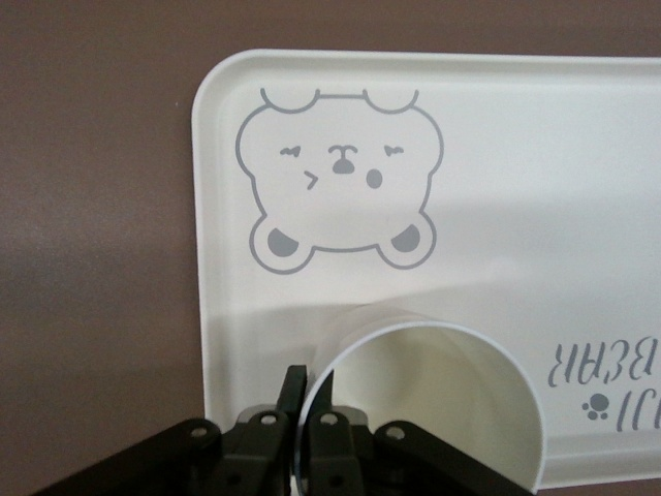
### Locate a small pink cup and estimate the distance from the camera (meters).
No small pink cup in view, so I can't say.

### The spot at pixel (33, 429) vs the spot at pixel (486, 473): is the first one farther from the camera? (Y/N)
Y

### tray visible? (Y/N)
Y

